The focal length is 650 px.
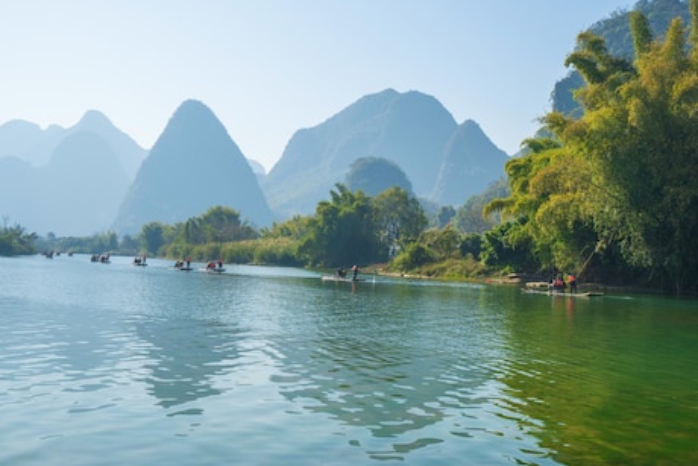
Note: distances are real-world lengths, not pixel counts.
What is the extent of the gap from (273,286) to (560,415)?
3988 cm

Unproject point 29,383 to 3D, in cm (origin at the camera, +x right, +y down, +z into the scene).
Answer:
(-614, 290, 1306)

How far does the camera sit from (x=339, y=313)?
28511 millimetres

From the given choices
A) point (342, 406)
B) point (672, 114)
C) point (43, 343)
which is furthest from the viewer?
point (672, 114)

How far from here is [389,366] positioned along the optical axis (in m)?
15.3

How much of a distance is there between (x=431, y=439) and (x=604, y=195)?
119 feet

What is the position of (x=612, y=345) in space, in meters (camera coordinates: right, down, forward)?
(7.90, 3.37, 19.18)

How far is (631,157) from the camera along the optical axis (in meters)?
40.1

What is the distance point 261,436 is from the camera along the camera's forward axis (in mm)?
9440

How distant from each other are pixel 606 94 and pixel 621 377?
34.4 metres

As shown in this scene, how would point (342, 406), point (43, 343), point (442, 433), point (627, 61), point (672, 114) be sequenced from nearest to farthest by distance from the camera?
1. point (442, 433)
2. point (342, 406)
3. point (43, 343)
4. point (672, 114)
5. point (627, 61)

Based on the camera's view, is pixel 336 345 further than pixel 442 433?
Yes

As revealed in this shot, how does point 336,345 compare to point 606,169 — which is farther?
point 606,169

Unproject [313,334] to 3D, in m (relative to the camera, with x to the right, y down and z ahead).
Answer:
(-1.13, 3.27, 21.18)

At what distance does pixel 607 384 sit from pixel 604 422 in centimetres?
340

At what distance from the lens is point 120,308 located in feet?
95.6

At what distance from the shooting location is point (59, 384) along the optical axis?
13.0 m

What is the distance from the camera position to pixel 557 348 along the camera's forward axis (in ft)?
60.6

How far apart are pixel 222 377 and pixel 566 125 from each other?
125 ft

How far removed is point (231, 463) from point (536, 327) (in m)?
17.8

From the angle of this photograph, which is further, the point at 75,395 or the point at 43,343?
the point at 43,343

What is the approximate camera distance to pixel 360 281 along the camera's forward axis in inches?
2327

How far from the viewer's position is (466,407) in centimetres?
1126
